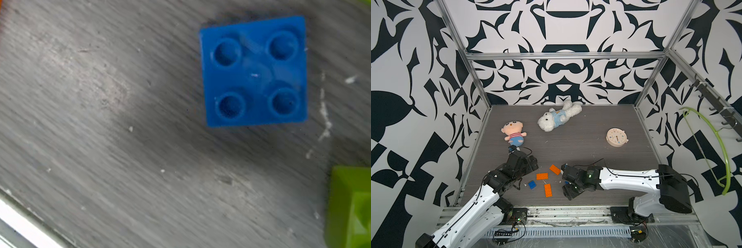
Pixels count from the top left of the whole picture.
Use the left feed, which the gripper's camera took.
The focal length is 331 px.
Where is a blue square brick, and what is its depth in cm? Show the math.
Pixel: (253, 70)
Opposite edges: (202, 75), (306, 68)
Apparent span = √((306 − 202)² + (75 − 68)²) = 104 px
True span ≈ 3.1 cm
Distance from the camera = focal length × true span ÷ apparent span = 331 × 3.1 ÷ 104 = 9.9 cm
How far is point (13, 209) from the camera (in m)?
0.16
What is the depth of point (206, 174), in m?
0.14
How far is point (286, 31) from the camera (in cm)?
9.6
